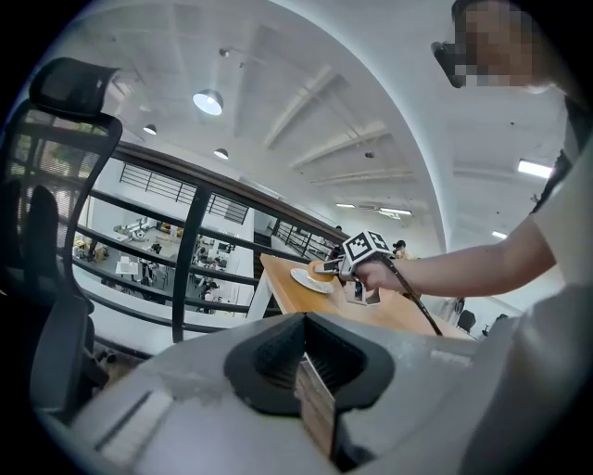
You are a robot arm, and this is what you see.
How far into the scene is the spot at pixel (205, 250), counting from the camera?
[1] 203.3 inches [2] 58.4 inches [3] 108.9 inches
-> 1
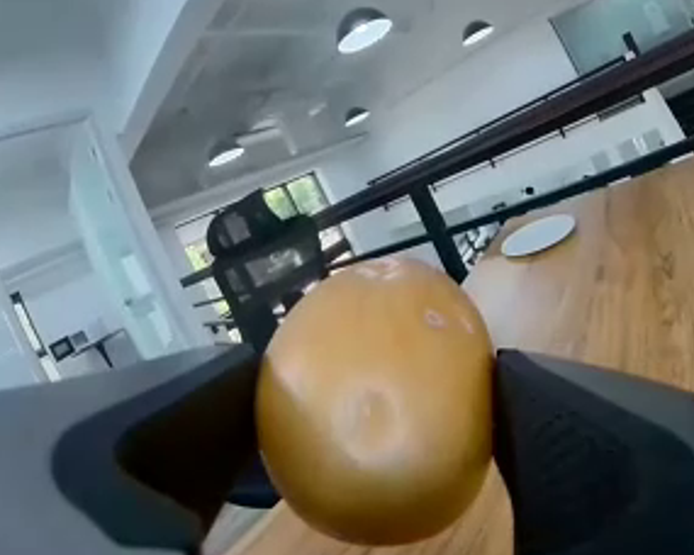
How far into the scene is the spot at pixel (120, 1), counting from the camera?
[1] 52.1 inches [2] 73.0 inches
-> 2
